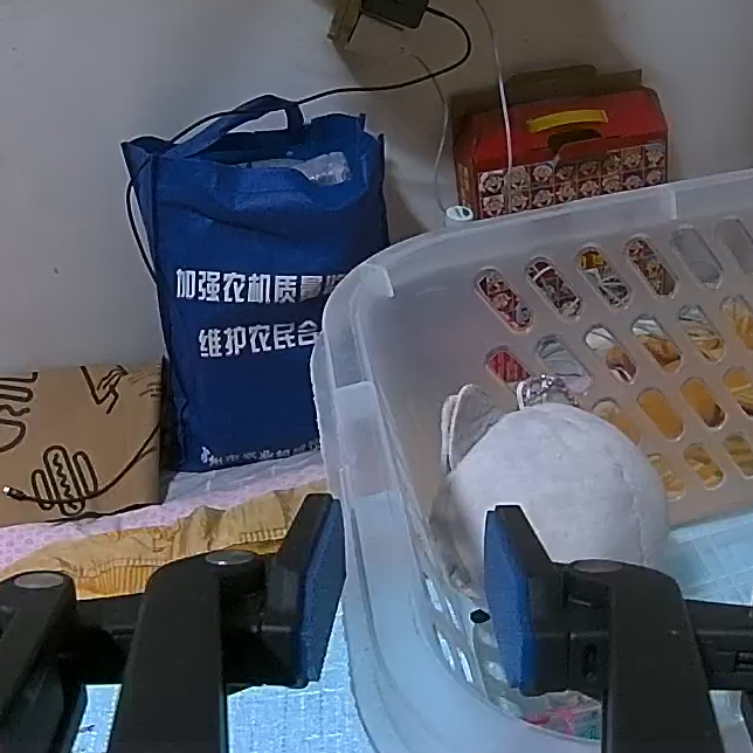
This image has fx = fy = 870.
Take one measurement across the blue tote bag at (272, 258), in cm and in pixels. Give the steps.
Physical size ≈ 38.1 cm
Endpoints: (244, 103), (308, 448)
Size in the image = √((308 - 244)² + (448 - 103)²) = 351 px
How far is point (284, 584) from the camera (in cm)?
10.6
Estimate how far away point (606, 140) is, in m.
1.027
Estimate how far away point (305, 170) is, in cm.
86.6
